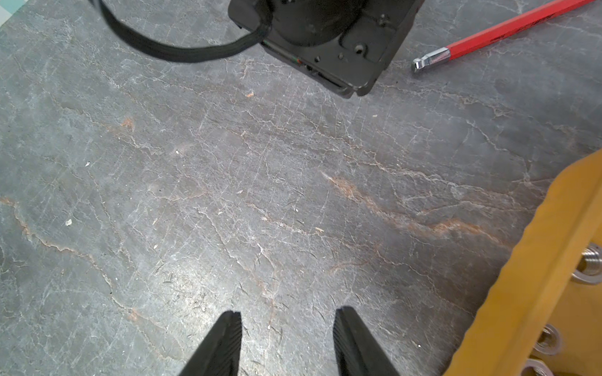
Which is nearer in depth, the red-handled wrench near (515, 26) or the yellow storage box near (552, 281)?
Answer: The yellow storage box.
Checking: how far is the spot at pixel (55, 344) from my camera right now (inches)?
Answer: Roughly 8.0 inches.
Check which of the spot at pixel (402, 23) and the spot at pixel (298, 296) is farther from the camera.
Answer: The spot at pixel (298, 296).
